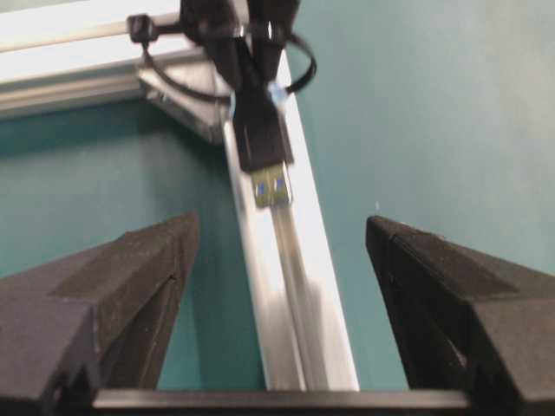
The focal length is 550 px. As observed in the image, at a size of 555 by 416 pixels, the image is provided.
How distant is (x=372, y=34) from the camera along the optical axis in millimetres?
255

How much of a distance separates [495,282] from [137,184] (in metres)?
0.161

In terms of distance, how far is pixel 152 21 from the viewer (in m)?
0.160

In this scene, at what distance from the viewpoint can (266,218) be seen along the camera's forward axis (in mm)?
196

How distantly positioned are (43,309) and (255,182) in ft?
0.302

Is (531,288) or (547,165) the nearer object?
(531,288)

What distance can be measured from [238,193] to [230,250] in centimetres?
3.2

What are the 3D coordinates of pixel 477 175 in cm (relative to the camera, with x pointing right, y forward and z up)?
(8.8, 23.2, 1.2)

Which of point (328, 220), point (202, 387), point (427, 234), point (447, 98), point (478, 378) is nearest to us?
point (478, 378)

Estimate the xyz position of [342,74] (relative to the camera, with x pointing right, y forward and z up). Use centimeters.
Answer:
(3.3, 24.7, 5.8)

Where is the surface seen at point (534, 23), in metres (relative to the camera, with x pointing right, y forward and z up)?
(0.126, 0.258, 0.085)

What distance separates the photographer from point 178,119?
22.9cm

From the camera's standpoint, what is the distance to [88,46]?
0.212 metres

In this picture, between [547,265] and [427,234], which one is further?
[547,265]

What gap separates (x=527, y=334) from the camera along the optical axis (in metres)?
0.087

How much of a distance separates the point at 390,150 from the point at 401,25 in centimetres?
6.5

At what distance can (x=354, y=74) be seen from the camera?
9.75 inches

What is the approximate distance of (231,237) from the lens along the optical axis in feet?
0.723

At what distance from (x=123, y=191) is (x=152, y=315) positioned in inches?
4.30

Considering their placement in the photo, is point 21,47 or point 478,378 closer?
point 478,378

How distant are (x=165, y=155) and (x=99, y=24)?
0.057 metres

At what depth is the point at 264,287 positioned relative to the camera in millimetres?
189

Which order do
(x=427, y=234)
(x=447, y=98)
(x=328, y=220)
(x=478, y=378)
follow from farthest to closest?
(x=447, y=98) > (x=328, y=220) > (x=427, y=234) > (x=478, y=378)
